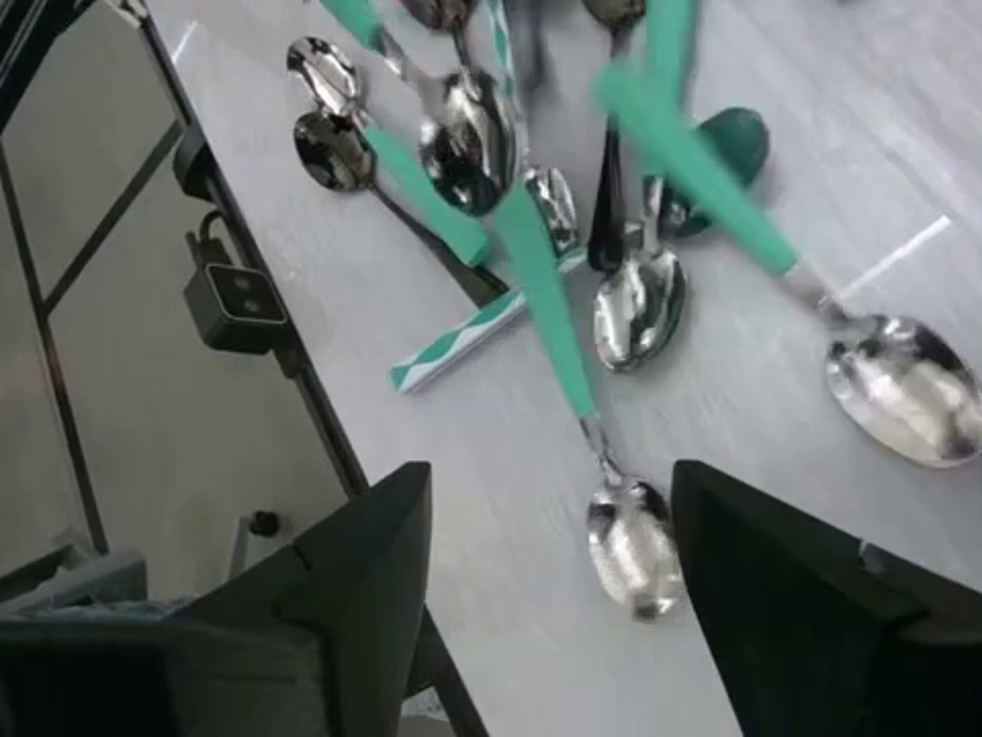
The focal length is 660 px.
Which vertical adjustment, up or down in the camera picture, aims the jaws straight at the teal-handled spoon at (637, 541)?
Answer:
down
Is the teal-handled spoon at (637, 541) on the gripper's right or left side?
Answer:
right
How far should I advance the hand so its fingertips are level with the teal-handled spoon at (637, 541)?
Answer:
around 12.7 cm
